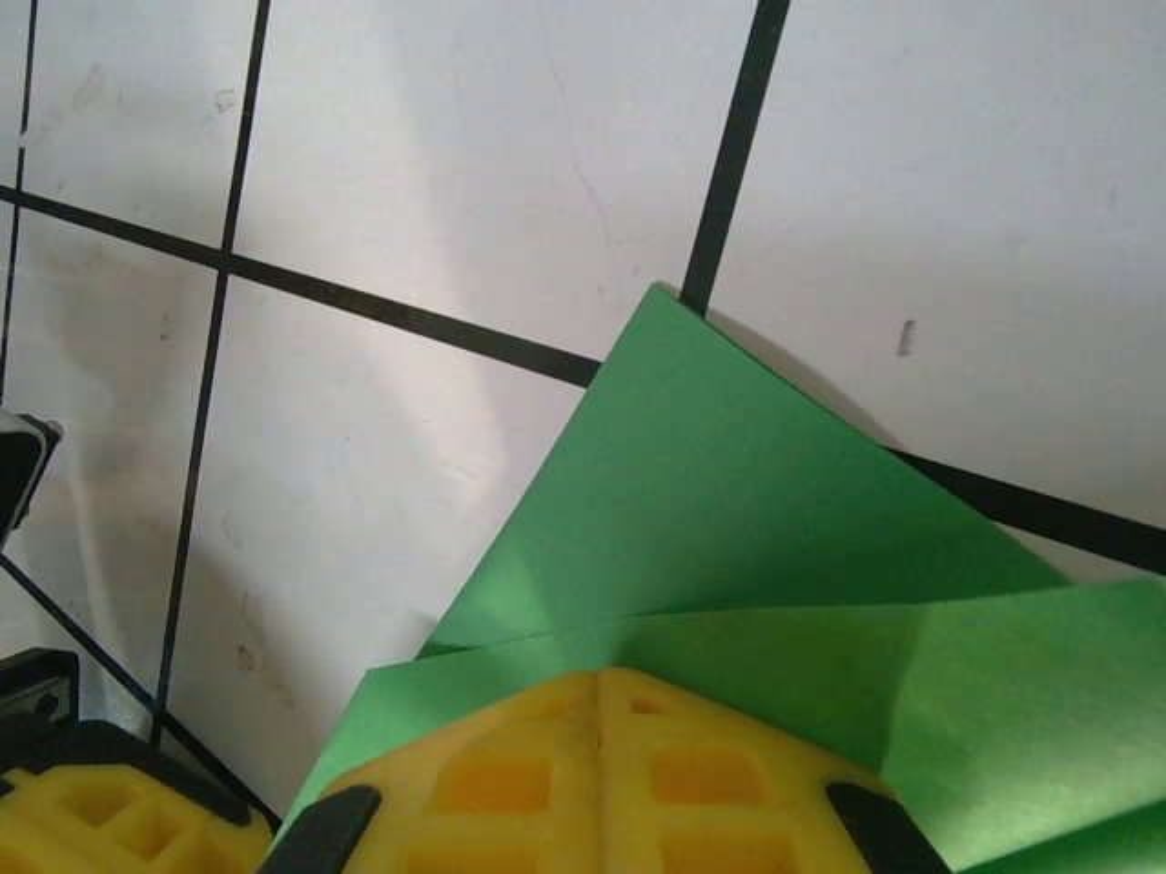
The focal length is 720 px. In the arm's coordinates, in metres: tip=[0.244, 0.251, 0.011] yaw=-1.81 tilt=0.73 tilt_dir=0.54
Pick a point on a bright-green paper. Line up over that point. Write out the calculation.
Bright-green paper: at (711, 536)
Going straight down, the gripper lands at: (611, 702)
Offset right in the picture ≈ 0.016 m
Offset up in the picture ≈ 0.022 m
Picture right, in the arm's axes = (cos(yaw), sin(yaw)) = (cos(-1.81), sin(-1.81)) = (-0.237, -0.972)
Picture up, in the arm's axes = (-sin(yaw), cos(yaw)) = (0.972, -0.237)
Move = offset right * picture right + offset up * picture up = 0.016 * (-0.237, -0.972) + 0.022 * (0.972, -0.237) = (0.018, -0.021) m
Target = tip + move = (0.244, 0.251) + (0.018, -0.021) = (0.262, 0.230) m
Distance to move = sqrt(0.018^2 + (-0.021)^2) = 0.028 m
Lined up to begin with (within 0.02 m)? 0.028 >= 0.02, so no
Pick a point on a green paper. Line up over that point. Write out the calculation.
Green paper: at (698, 487)
Going straight down, the gripper lands at: (611, 702)
Offset right in the picture ≈ 0.015 m
Offset up in the picture ≈ 0.028 m
Picture right, in the arm's axes = (cos(yaw), sin(yaw)) = (cos(-1.81), sin(-1.81)) = (-0.237, -0.972)
Picture up, in the arm's axes = (-sin(yaw), cos(yaw)) = (0.972, -0.237)
Move = offset right * picture right + offset up * picture up = 0.015 * (-0.237, -0.972) + 0.028 * (0.972, -0.237) = (0.024, -0.021) m
Target = tip + move = (0.244, 0.251) + (0.024, -0.021) = (0.268, 0.230) m
Distance to move = sqrt(0.024^2 + (-0.021)^2) = 0.032 m
Lined up to begin with (within 0.02 m)? 0.032 >= 0.02, so no
